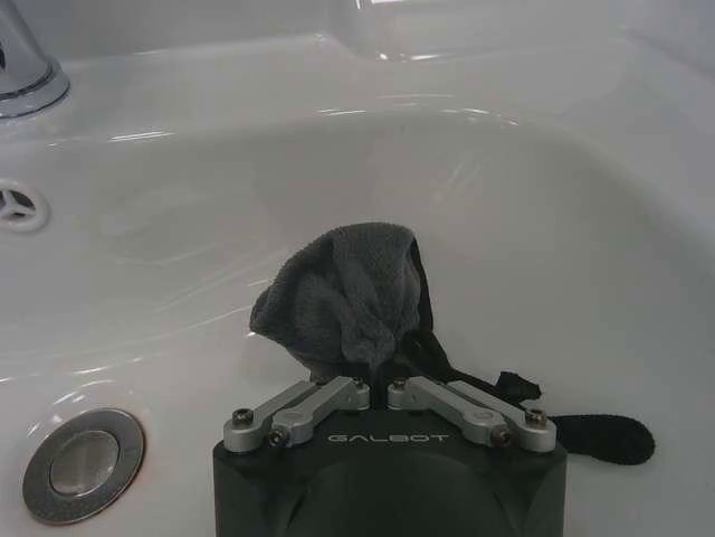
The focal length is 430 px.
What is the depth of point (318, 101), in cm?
24.5
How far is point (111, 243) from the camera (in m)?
0.25
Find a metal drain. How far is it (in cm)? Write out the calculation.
Location: (24, 206)
Endpoints: (24, 185), (24, 231)
Span in the image = 231 - 185 = 46 px
Actual span ~ 2.4 cm
Distance from the camera = focal length * actual span / span in the image = 430 * 2.4 / 46 = 22.4 cm
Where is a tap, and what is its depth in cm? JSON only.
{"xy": [34, 81], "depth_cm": 22.2}
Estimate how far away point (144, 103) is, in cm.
23.2
